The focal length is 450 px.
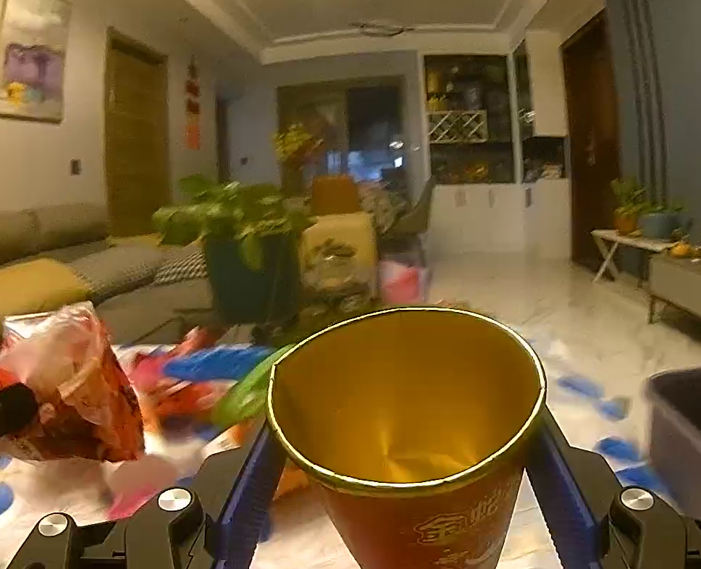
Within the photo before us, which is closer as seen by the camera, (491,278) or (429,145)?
(491,278)

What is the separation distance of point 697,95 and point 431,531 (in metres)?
2.819

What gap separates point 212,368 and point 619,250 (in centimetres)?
340.2

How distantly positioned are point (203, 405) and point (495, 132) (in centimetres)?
504.9

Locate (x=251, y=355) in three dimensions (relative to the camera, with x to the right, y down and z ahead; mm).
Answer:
(-73, 51, 319)

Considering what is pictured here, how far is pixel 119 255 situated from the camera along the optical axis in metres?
2.101

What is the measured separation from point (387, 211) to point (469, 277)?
0.871 meters

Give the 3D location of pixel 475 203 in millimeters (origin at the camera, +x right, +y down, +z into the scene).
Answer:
(1405, -930, 4913)

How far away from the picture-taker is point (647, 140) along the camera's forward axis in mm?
2480

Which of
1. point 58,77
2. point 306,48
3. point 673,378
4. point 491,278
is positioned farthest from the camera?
point 306,48

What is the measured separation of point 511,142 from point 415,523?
5.246m

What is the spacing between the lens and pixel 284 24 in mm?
4126

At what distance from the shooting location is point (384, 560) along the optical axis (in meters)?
0.102

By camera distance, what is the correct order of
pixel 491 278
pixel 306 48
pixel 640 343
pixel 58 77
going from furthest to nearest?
pixel 306 48, pixel 491 278, pixel 58 77, pixel 640 343

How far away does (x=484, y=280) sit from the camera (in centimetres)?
350.9

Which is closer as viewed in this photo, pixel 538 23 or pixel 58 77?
pixel 58 77

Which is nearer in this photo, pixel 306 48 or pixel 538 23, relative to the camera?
pixel 538 23

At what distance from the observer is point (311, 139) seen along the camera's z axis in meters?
3.846

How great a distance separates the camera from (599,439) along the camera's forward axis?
0.906 ft

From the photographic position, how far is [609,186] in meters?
3.282

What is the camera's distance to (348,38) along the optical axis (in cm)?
463.3

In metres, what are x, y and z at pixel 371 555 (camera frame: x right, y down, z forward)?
(0.004, 0.072, 0.104)

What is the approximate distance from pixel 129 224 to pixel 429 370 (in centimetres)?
334.4
